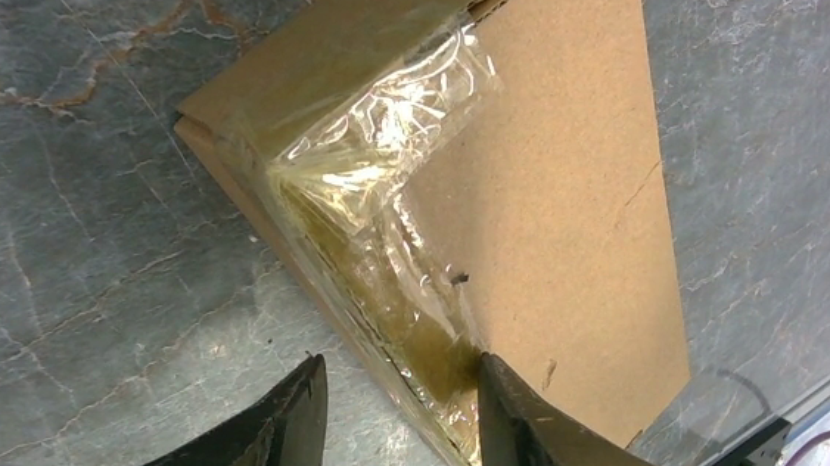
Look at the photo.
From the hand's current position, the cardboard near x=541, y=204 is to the right.
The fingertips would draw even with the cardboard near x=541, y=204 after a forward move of 2.2 centimetres.
